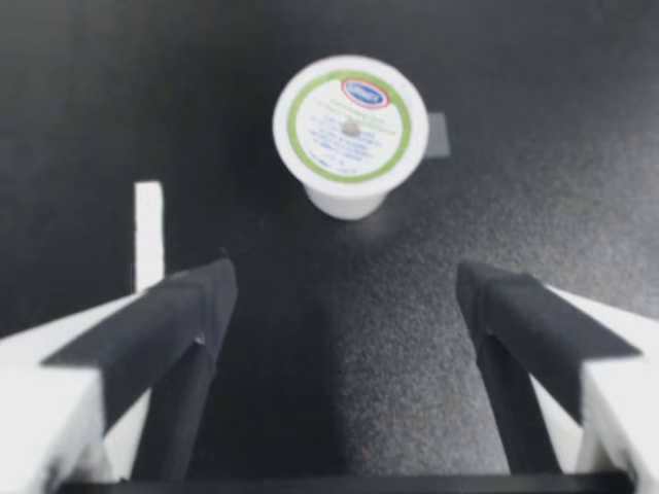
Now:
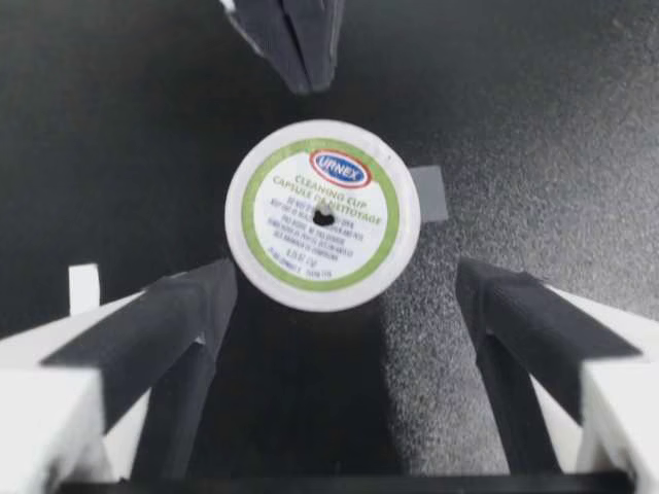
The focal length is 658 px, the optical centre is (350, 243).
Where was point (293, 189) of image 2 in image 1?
[328, 109]
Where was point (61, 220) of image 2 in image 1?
[133, 141]
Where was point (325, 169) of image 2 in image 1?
[353, 93]
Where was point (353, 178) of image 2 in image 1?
[375, 101]
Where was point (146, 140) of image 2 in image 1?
[205, 81]
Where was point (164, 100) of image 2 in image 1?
[219, 50]
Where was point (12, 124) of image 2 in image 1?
[96, 65]
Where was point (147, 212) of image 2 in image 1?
[204, 137]
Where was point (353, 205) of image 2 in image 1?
[374, 121]
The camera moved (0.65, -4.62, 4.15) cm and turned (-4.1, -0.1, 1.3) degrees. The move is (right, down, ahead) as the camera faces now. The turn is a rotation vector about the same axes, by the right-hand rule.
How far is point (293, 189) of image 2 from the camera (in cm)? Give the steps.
In image 1: (328, 109)
Lens distortion: small
Without the rotation = (328, 109) rotated by (4.1, 0.1, -1.3) degrees = (325, 60)
Disparity in y = 60 - 189 = -129 px
Pixels from centre = 60 - 243 = -183 px
Depth = (focal length * move down - pixels from centre * move ahead) / disparity = (658 * (-4.62) - (-183) * 4.15) / (-129) = (-3039.96 - (-759.45)) / (-129) = -2280.51 / (-129) = 17.7 cm
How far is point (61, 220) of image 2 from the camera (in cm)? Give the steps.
In image 1: (133, 141)
Lens distortion: small
Without the rotation = (133, 141) rotated by (4.1, 0.1, -1.3) degrees = (129, 97)
Disparity in y = 97 - 220 = -123 px
Pixels from centre = 97 - 243 = -146 px
Depth = (focal length * move down - pixels from centre * move ahead) / disparity = (658 * (-4.62) - (-146) * 4.15) / (-123) = (-3039.96 - (-605.9)) / (-123) = -2434.06 / (-123) = 19.8 cm
